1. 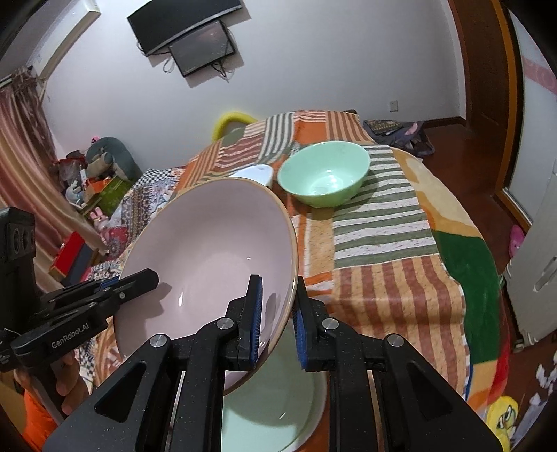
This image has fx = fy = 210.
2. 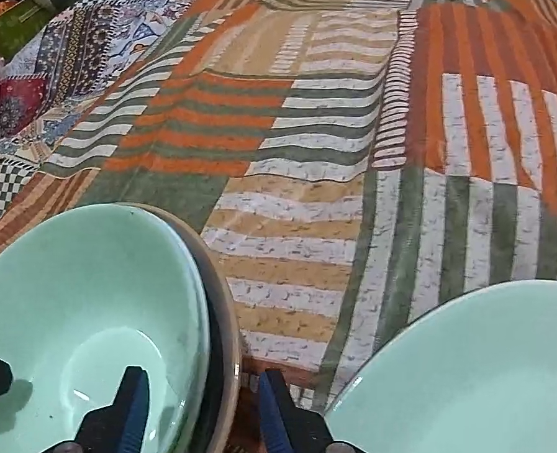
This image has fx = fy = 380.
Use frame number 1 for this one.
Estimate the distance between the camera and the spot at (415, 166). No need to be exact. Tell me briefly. Maybe 32 cm.
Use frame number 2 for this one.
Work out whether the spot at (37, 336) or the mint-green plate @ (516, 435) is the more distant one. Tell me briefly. The spot at (37, 336), by depth.
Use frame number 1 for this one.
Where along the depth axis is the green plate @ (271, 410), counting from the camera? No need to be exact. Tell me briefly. Depth: 16 cm.
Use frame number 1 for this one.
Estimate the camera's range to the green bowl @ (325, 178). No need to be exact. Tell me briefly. Around 36 cm.
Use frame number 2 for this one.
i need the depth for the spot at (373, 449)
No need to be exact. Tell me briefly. Around 11 cm.
